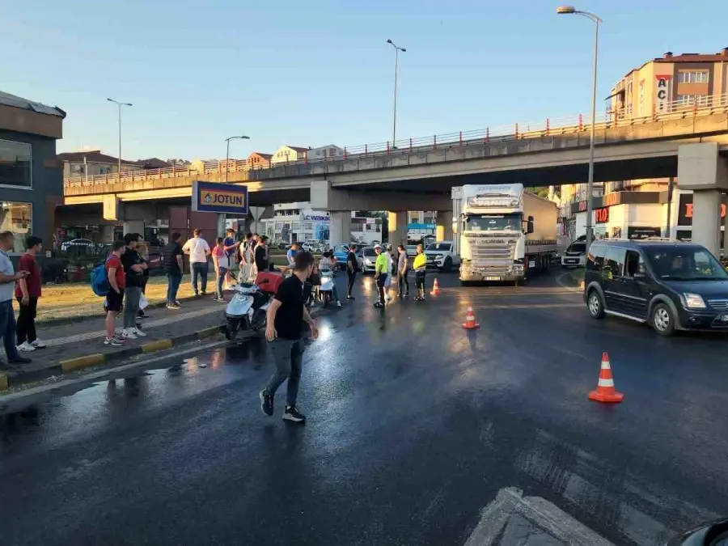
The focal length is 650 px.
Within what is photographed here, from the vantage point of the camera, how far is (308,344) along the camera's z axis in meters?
11.9

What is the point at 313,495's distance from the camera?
473 cm

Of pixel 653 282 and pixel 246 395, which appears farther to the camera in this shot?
pixel 653 282

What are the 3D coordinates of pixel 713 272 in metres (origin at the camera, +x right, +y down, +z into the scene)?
(7.26, -0.02, 13.05)

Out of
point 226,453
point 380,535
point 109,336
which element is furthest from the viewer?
point 109,336

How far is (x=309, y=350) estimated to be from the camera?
445 inches

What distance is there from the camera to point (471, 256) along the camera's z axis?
25577 millimetres

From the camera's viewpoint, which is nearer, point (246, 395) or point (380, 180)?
point (246, 395)

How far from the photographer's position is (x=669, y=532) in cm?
395

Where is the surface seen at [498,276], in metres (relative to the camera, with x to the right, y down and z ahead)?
(5.33, 0.13, 25.34)

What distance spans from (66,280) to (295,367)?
71.6 feet

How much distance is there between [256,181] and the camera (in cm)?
4987

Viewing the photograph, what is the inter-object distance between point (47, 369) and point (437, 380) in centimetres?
538

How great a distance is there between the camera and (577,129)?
109 feet

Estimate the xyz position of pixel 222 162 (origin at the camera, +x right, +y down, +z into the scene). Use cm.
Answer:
(-1086, -856, 5081)

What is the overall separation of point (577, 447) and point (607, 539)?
1826mm

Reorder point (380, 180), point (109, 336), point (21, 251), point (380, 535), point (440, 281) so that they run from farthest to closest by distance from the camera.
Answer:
point (380, 180) > point (440, 281) > point (21, 251) > point (109, 336) > point (380, 535)

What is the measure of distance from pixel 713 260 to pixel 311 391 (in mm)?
9695

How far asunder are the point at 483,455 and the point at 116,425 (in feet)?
12.2

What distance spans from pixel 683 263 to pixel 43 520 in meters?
12.5

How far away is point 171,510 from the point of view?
4.53 metres

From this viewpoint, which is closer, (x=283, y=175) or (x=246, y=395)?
(x=246, y=395)

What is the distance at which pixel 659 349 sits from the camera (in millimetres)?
10796
